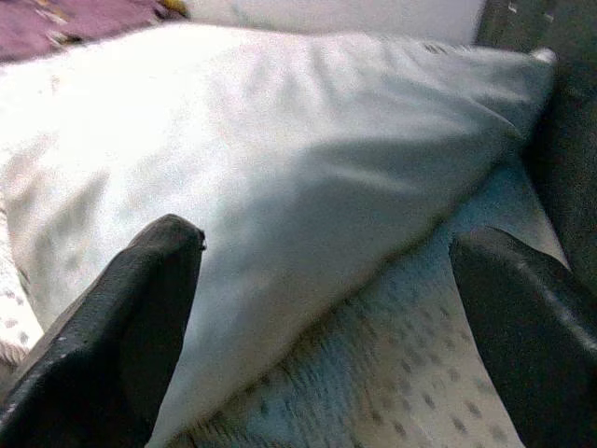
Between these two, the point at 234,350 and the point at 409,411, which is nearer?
the point at 234,350

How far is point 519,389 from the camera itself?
75mm

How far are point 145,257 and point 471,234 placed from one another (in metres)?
0.08

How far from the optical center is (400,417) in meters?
0.24

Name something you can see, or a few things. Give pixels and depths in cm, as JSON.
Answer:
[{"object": "purple blanket", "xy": [75, 23], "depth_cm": 116.9}]

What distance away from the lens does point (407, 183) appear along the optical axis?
29.2cm

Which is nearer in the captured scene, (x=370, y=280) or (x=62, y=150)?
(x=62, y=150)

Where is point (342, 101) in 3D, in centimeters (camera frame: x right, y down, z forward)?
(3.4, -9.1, 29.4)

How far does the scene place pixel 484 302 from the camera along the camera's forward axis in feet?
0.29

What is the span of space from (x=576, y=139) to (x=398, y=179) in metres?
0.25

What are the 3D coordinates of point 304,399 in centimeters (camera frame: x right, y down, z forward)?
(0.3, 11.6, 24.7)

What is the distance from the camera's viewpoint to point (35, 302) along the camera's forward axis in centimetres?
26.1

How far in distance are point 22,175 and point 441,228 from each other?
0.38 m

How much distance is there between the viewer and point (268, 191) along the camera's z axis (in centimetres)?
20.3

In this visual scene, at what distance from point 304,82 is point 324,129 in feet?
0.22

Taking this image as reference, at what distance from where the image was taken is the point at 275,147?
0.754 feet

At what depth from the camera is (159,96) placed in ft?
0.93

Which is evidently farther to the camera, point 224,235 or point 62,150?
point 62,150
